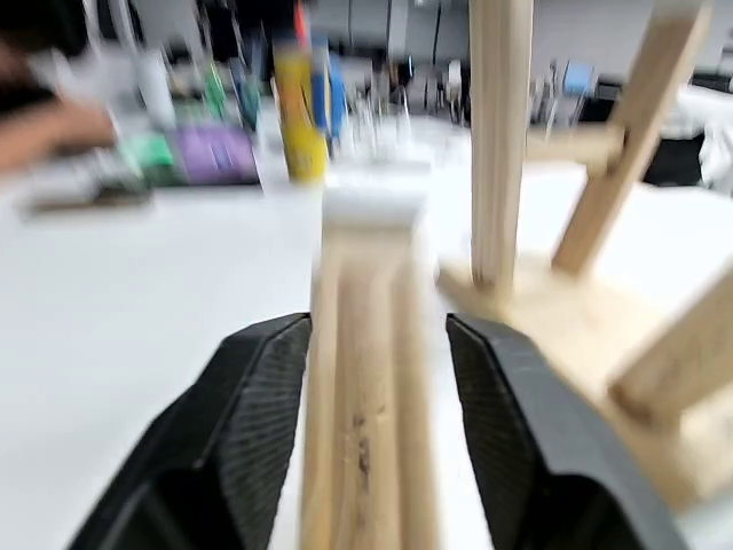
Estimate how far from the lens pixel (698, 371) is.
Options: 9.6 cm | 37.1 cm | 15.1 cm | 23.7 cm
15.1 cm
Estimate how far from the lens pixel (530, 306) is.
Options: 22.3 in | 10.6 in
10.6 in
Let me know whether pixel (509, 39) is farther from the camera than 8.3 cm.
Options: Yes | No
Yes
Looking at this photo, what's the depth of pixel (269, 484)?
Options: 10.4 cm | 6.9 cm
6.9 cm
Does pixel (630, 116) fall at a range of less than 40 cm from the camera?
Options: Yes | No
Yes
